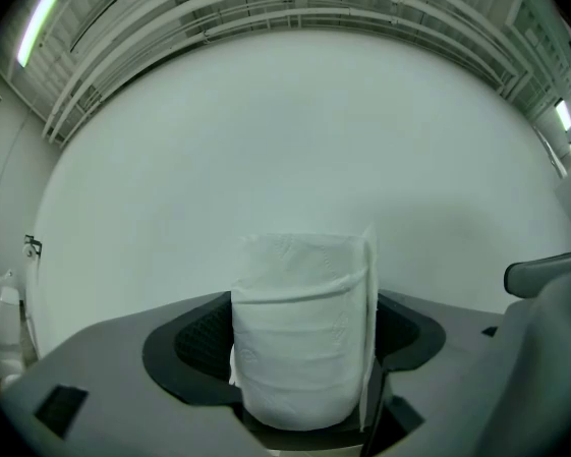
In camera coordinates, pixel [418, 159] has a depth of 18.3 centimetres.
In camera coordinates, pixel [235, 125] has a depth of 24.3 centimetres.
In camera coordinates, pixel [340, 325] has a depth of 8.3 centimetres.
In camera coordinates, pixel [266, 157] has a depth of 21.3 centimetres.
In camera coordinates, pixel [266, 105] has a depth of 24.9 centimetres.
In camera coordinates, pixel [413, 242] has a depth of 15.6 centimetres.
